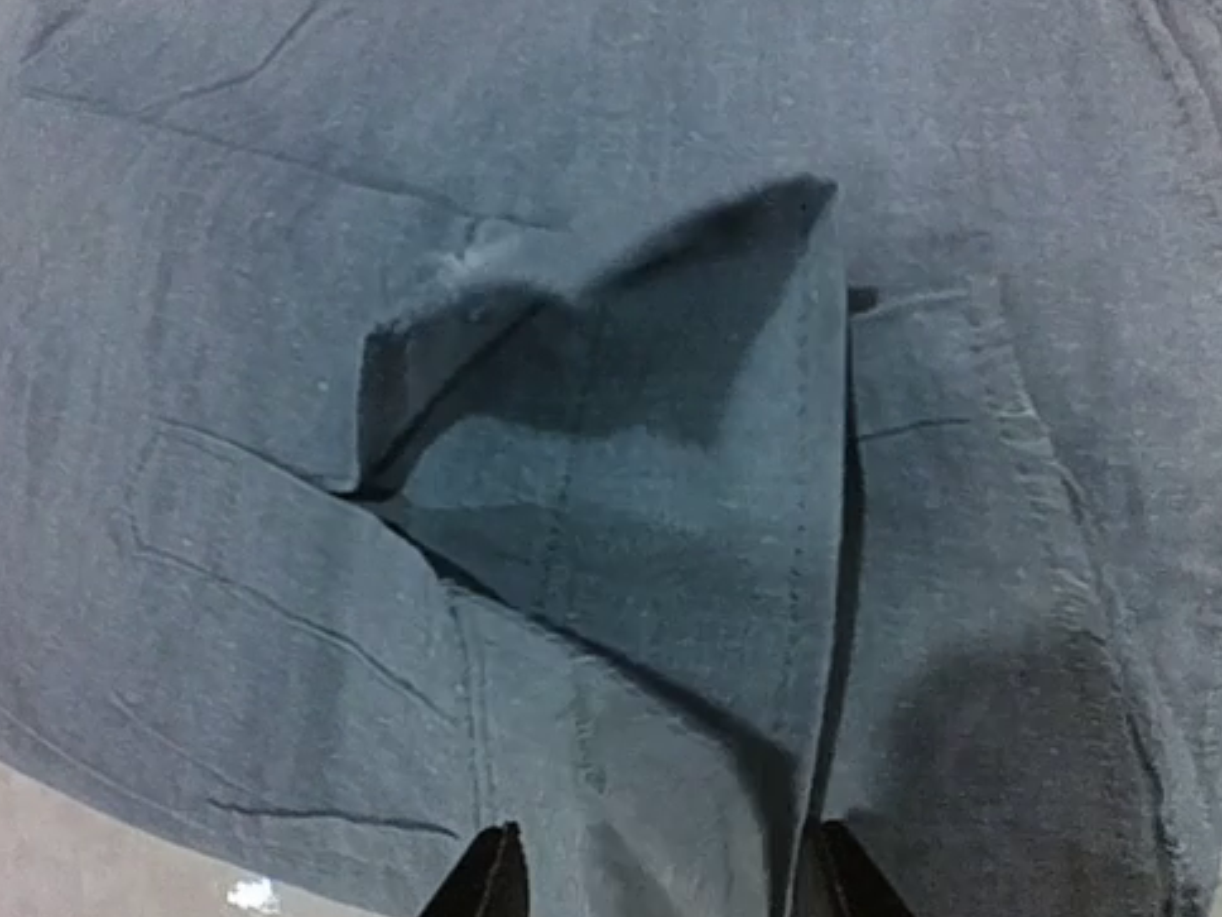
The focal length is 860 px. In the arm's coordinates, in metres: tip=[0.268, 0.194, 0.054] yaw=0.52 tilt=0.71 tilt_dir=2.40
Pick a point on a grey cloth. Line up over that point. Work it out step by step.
Grey cloth: at (576, 329)
Going straight down, the gripper lands at: (721, 802)
Offset right in the image ≈ -0.024 m
Offset up in the image ≈ 0.082 m
Image right, in the arm's axes = (cos(yaw), sin(yaw)) = (cos(0.52), sin(0.52)) = (0.868, 0.497)
Image up, in the arm's axes = (-sin(yaw), cos(yaw)) = (-0.497, 0.868)
Move = offset right * image right + offset up * image up = -0.024 * (0.868, 0.497) + 0.082 * (-0.497, 0.868) = (-0.062, 0.059) m
Goal = tip + move = (0.268, 0.194) + (-0.062, 0.059) = (0.206, 0.253) m
Length of the move = sqrt((-0.062)^2 + 0.059^2) = 0.086 m
Lined up before the move (within 0.02 m)? 0.086 >= 0.02, so no
